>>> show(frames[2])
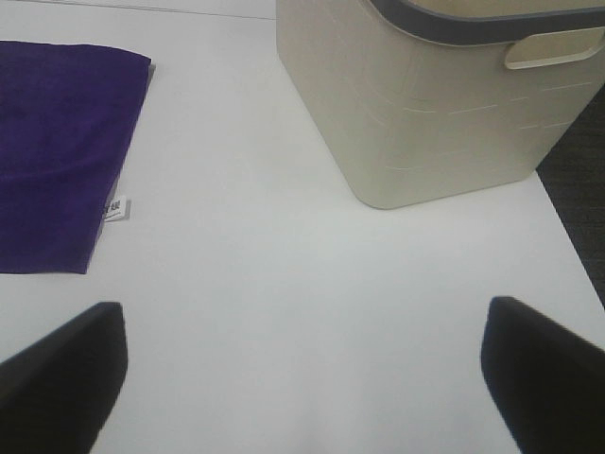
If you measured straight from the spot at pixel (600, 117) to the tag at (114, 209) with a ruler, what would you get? About 2088 mm apart.
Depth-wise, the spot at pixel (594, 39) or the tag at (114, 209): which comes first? The spot at pixel (594, 39), it seems.
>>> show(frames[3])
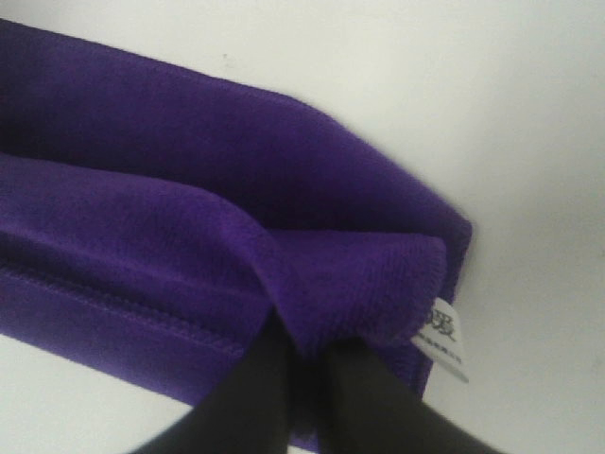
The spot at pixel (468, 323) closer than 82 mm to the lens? no
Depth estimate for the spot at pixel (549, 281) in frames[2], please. Somewhere near 425 mm.
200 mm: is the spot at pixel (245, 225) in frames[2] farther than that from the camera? yes
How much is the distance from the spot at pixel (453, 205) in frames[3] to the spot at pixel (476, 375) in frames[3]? It's about 68 mm.
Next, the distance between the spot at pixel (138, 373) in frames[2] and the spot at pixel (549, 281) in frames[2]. Just about 352 mm.
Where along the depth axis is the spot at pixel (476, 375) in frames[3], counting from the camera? Depth: 189 mm.
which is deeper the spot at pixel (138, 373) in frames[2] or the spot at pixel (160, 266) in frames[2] The spot at pixel (160, 266) in frames[2] is the more distant one.
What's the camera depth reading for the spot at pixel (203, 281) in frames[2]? That's 396 mm.
